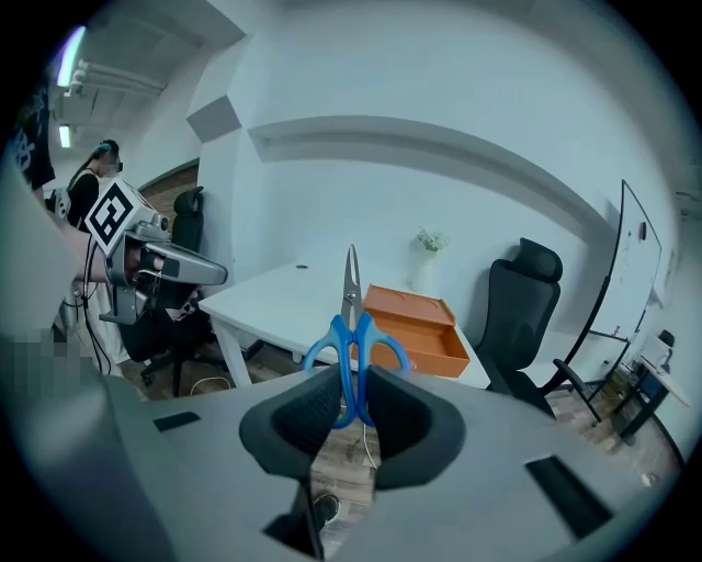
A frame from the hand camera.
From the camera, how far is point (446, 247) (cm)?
78.9 cm or so.

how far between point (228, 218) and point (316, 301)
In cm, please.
About 73.3 cm.

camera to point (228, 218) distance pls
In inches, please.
Estimated at 29.8 in.

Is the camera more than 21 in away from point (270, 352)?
Yes

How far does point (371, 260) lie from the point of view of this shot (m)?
About 0.888 m.

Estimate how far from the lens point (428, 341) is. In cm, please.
Looks like 41.3 cm.

